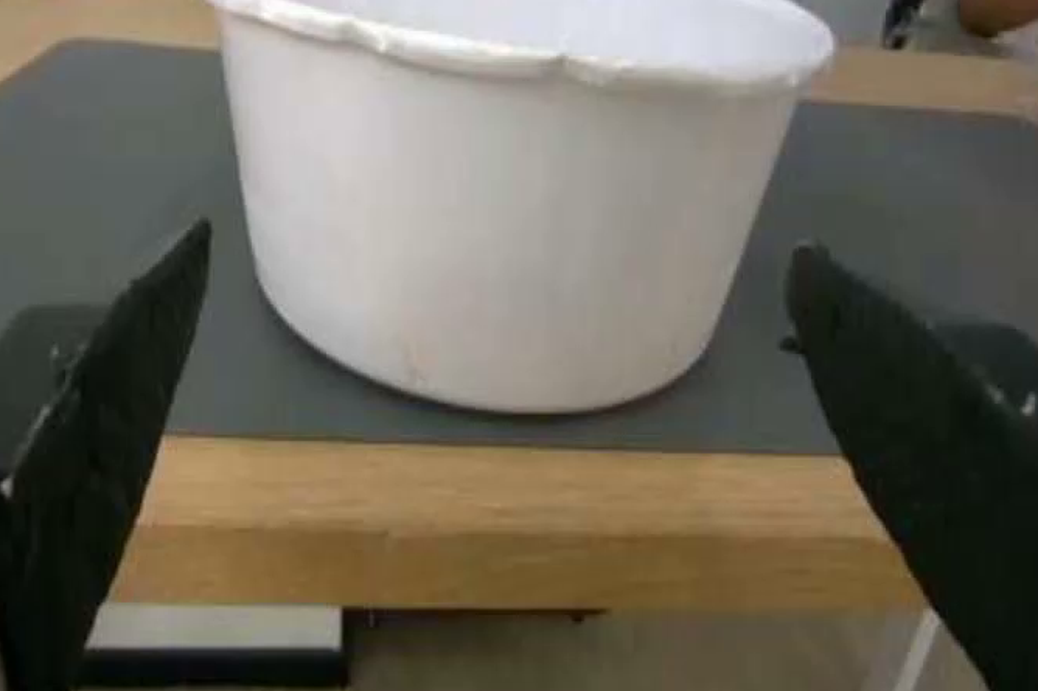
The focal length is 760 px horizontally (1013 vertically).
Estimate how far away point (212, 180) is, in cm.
37.6
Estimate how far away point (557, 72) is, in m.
0.19
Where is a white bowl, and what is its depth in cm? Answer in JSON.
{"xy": [508, 174], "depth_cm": 20.2}
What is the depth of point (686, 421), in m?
0.25
